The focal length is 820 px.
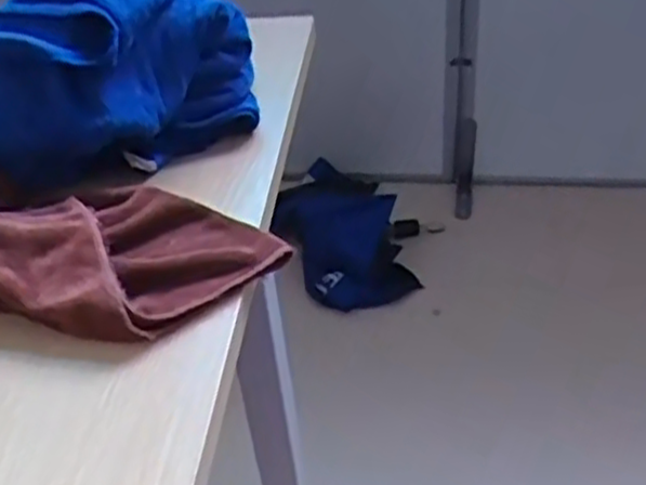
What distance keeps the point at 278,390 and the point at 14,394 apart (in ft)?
1.688

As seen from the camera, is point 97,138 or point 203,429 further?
point 97,138

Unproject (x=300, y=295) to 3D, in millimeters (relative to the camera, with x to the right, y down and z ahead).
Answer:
(-54, 123, 1928)

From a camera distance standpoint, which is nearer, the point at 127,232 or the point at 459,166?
the point at 127,232

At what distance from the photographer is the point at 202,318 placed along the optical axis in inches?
22.97

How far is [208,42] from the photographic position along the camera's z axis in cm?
76.0

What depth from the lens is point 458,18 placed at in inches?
79.42

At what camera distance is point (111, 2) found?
2.372ft

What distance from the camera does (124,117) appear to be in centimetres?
69.5

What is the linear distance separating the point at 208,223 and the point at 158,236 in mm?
41

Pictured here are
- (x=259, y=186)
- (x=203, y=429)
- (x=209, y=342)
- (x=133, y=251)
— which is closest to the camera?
(x=203, y=429)

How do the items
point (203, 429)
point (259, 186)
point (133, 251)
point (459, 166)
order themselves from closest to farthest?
point (203, 429) → point (133, 251) → point (259, 186) → point (459, 166)

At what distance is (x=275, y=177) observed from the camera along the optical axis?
739 millimetres

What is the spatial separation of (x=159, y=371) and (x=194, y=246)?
128 mm

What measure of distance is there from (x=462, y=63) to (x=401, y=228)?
0.448 m

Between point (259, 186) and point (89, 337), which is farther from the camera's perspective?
point (259, 186)

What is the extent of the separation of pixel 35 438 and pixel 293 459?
24.87 inches

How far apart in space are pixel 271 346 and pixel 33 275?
0.422 meters

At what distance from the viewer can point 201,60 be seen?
75.9 cm

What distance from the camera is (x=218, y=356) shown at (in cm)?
54.8

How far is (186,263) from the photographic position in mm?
611

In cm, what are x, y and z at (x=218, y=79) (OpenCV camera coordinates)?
(-9.9, -15.2, 78.1)

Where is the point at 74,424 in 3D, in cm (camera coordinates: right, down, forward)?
(-15.8, 11.6, 51.9)
